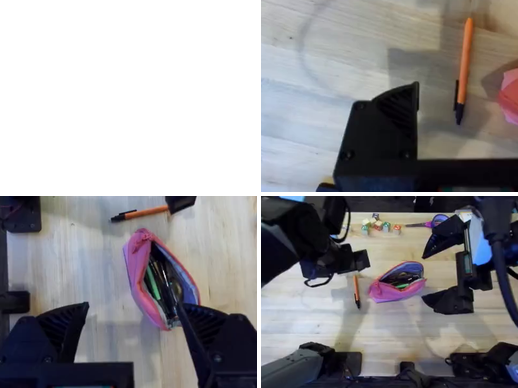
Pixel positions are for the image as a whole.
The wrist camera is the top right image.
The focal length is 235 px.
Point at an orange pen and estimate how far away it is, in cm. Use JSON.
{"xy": [463, 66], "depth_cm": 31.2}
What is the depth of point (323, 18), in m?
0.30
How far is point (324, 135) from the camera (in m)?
0.34
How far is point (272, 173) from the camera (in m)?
0.35
